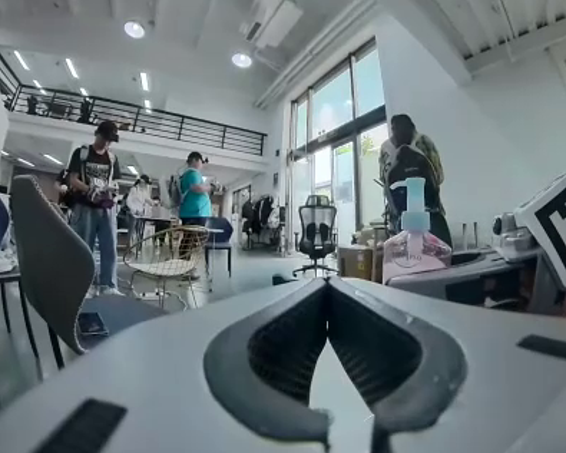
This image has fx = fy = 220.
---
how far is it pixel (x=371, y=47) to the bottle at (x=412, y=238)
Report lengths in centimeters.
Looks like 466 centimeters.
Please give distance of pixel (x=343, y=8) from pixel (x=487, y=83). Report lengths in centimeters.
Roughly 349 centimeters.
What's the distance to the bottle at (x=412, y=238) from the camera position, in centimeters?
Estimated at 18 centimeters.
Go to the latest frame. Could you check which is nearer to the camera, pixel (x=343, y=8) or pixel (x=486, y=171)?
Pixel (x=486, y=171) is closer to the camera.
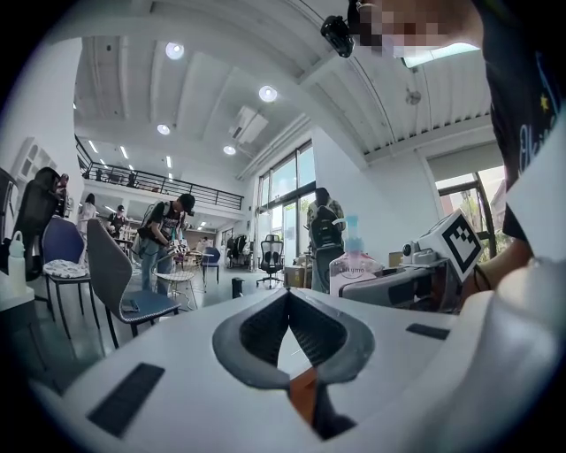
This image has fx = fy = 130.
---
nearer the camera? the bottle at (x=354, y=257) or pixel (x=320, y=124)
The bottle at (x=354, y=257), by the look of it.
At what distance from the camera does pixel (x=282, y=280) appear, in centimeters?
I'd estimate 293 centimeters.
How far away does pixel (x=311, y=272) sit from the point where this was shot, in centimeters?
It's 231 centimeters away.
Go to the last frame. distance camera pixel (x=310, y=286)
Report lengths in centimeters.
About 222 centimeters from the camera.
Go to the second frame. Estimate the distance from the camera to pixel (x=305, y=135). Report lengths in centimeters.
Roughly 383 centimeters from the viewpoint.
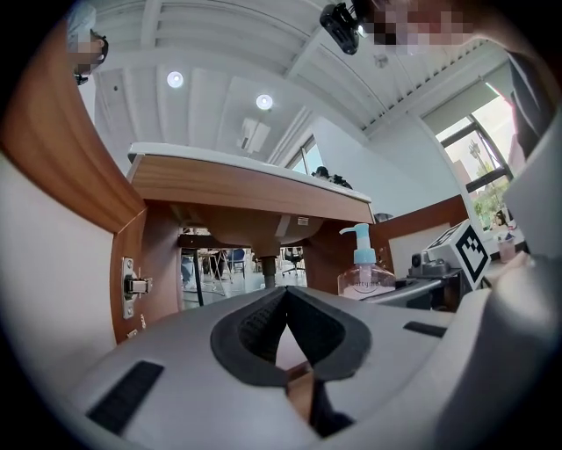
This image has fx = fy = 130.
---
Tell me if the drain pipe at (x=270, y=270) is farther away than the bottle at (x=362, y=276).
Yes.
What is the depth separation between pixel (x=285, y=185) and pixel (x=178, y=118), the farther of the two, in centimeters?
Roughly 332 centimeters farther from the camera.
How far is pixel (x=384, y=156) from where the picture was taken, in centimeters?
Looks like 188 centimeters.
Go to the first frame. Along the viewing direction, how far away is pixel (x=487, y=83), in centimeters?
The camera is 130 centimeters from pixel (x=487, y=83).
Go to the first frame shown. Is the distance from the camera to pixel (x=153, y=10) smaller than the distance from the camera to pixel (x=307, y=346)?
No.
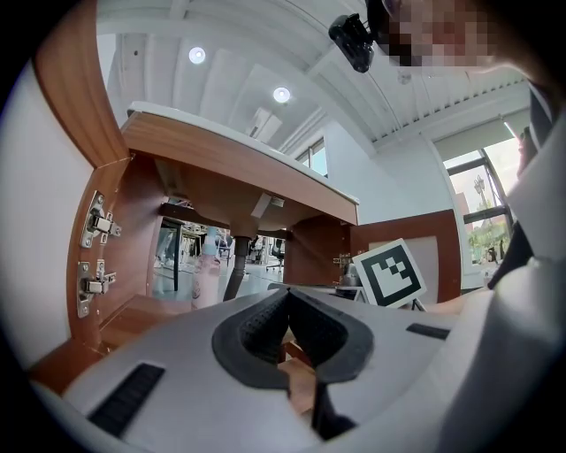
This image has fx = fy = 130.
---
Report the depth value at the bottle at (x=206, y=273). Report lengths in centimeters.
It's about 19 centimeters away.
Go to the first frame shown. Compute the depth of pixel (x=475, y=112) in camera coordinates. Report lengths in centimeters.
That's 152 centimeters.
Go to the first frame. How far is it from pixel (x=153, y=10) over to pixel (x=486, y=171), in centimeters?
I get 735 centimeters.
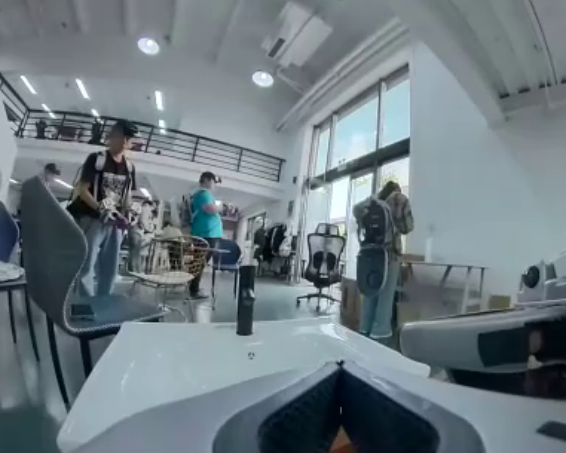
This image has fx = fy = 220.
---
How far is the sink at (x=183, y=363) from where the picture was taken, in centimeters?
I'd estimate 37 centimeters.
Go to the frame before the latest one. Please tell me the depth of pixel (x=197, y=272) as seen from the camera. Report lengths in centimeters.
Depth: 19 centimeters.
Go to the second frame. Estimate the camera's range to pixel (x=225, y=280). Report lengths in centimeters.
It's 287 centimeters away.
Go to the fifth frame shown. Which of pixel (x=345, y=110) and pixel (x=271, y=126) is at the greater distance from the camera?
Pixel (x=271, y=126) lies farther out.
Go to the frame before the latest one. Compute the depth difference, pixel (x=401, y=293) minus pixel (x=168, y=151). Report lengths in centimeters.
Close to -4 centimeters.
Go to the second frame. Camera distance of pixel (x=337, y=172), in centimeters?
Somewhere near 273 centimeters.
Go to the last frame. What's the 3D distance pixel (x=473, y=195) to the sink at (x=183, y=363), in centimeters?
Estimated: 265 centimeters.
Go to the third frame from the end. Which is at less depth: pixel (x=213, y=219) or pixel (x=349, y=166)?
Pixel (x=213, y=219), I think.
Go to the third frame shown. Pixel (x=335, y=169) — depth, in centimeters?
Close to 288 centimeters.
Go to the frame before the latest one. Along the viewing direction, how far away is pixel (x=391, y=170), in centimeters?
190 centimeters from the camera.
